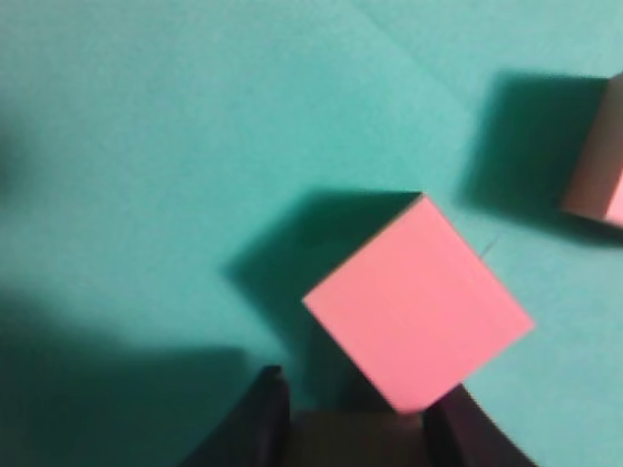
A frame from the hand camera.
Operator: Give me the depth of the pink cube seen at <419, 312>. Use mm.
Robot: 99mm
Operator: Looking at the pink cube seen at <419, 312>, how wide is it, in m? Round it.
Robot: 0.03m
